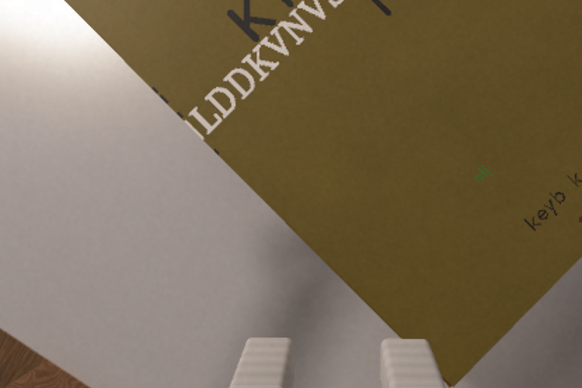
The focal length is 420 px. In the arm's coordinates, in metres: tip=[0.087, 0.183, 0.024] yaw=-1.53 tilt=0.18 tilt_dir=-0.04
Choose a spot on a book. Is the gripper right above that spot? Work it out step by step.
Book: pixel (397, 76)
Going straight down, the gripper lands at: (334, 273)
Error right in the image ≈ 0.020 m
Error up in the image ≈ 0.069 m
Image right, in the arm's axes = (cos(yaw), sin(yaw)) = (cos(-1.53), sin(-1.53)) = (0.041, -0.999)
Image up, in the arm's axes = (-sin(yaw), cos(yaw)) = (0.999, 0.041)
Move = error right × image right + error up × image up = 0.020 × (0.041, -0.999) + 0.069 × (0.999, 0.041) = (0.070, -0.017) m
Goal = tip + move = (0.087, 0.183) + (0.070, -0.017) = (0.157, 0.166) m
Distance to move = √(0.070² + (-0.017)²) = 0.072 m
Lined up (within 0.02 m)? 0.072 ≥ 0.02, so no
